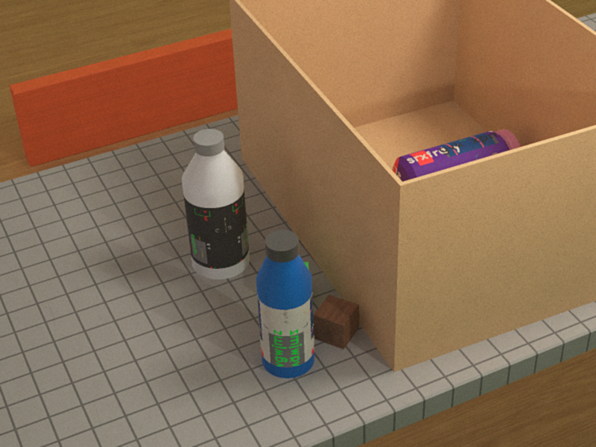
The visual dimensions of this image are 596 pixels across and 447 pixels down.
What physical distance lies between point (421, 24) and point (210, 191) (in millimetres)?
397

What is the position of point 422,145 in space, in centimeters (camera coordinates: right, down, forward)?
(15.3, -9.6, 130.9)

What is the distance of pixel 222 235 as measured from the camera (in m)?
1.09

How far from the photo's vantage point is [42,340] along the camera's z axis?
3.492 ft

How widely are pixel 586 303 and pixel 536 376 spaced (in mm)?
1071

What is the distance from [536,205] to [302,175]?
259mm

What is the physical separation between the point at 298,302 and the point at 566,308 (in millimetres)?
293

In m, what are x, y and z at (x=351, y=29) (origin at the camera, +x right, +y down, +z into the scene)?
(0.063, -0.230, 1.259)

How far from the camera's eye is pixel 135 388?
100.8cm

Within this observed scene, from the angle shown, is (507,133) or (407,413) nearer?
(407,413)

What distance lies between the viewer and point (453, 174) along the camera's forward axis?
89.6cm

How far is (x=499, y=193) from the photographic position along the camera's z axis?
36.73 inches

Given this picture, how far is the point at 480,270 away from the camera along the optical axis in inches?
38.62

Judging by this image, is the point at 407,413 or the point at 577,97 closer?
the point at 407,413

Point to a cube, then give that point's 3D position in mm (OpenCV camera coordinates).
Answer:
(336, 321), at (37, 94, 1023)

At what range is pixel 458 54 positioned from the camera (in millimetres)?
1342

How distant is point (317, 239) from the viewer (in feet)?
3.67

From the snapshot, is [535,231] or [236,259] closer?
[535,231]
